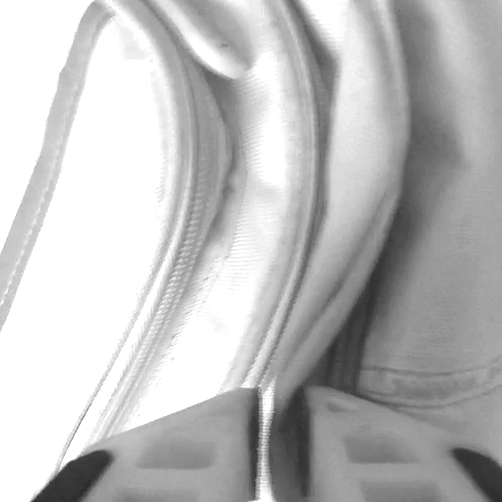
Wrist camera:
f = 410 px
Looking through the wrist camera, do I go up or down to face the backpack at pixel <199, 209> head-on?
up

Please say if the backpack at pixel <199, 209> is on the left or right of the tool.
left

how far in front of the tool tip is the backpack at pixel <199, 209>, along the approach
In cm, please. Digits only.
3.4

